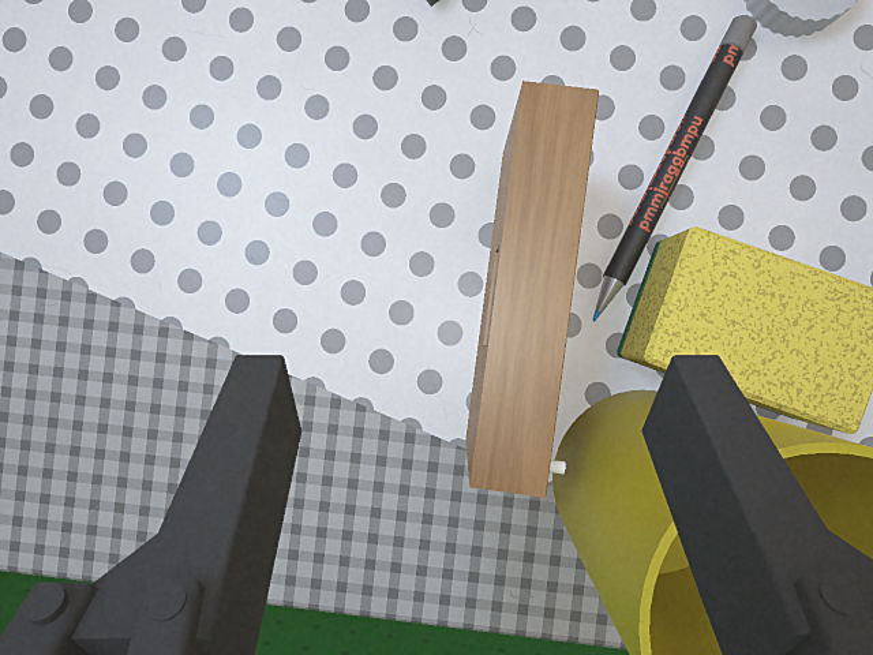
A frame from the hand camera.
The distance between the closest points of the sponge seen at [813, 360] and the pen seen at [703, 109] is 5 millimetres.
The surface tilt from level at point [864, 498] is 89 degrees.
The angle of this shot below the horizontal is 88 degrees.
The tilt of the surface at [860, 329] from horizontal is 0 degrees.
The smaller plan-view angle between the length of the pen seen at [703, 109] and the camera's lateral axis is 63 degrees.
